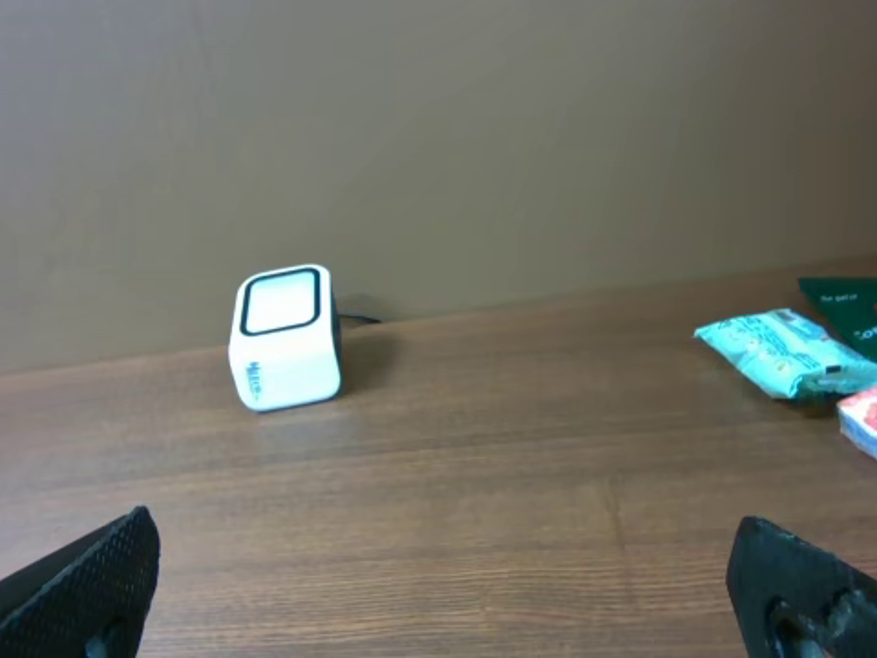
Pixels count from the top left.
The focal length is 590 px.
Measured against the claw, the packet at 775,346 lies right.
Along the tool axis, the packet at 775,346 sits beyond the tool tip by 30.5 centimetres.
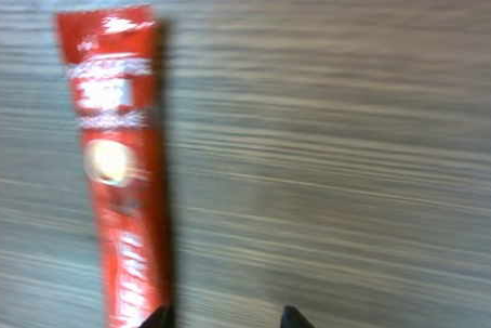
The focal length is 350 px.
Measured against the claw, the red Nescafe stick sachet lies left.
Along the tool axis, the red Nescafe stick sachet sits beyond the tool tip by 5.6 centimetres.
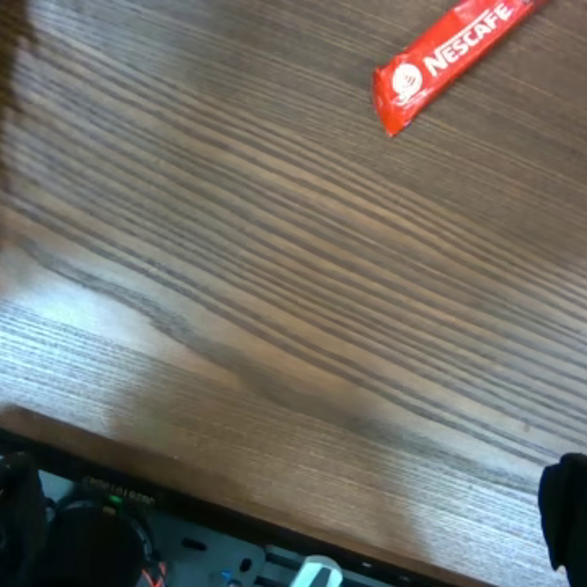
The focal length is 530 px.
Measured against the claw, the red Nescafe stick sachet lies right.
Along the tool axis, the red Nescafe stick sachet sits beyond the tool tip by 21.9 centimetres.
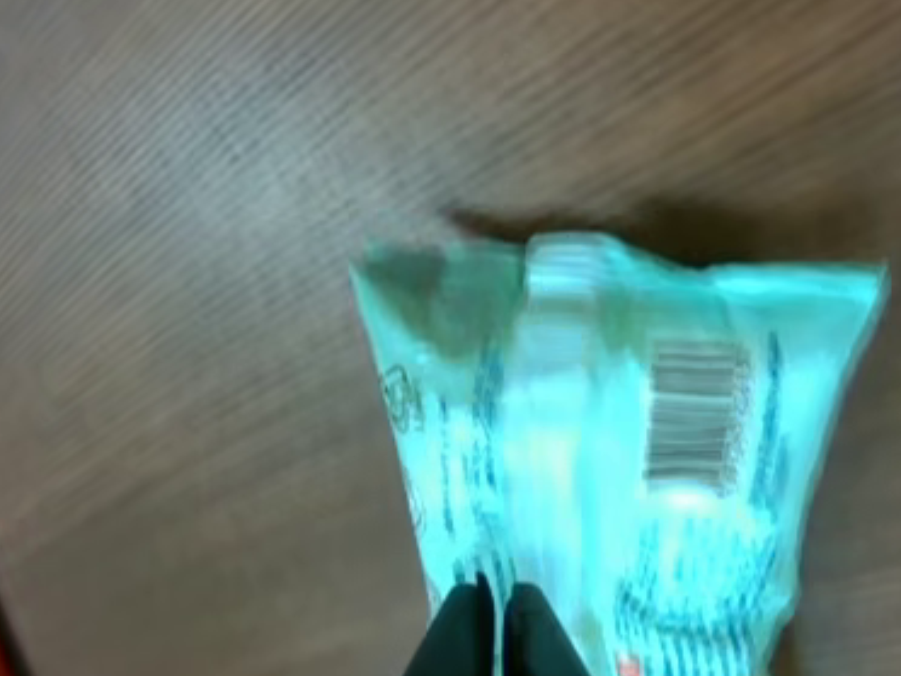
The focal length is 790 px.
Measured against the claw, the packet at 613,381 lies right.
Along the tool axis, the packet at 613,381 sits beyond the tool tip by 3.2 centimetres.
